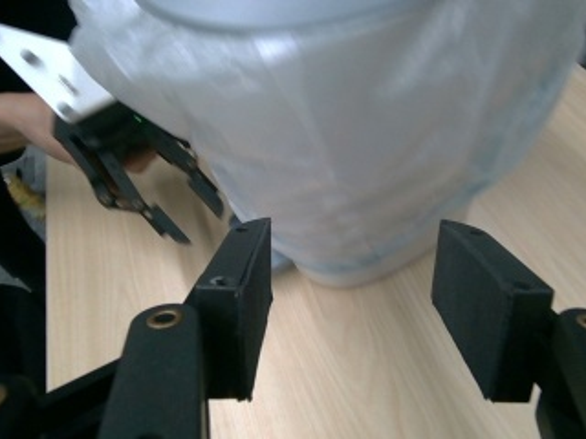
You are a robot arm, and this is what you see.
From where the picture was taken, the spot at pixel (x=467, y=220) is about 35cm away.
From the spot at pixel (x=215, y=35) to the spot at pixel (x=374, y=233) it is 14cm.
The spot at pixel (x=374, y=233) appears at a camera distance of 23cm.
